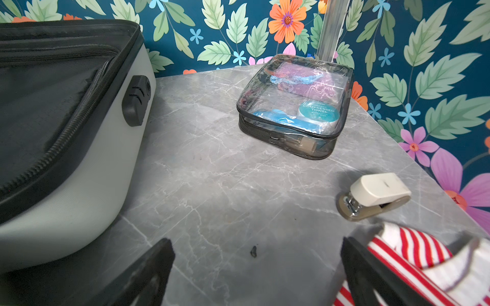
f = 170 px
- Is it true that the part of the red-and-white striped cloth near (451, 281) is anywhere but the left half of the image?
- yes
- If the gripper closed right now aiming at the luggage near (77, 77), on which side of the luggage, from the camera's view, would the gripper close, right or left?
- right
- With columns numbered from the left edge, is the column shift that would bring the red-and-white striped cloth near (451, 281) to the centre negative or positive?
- negative
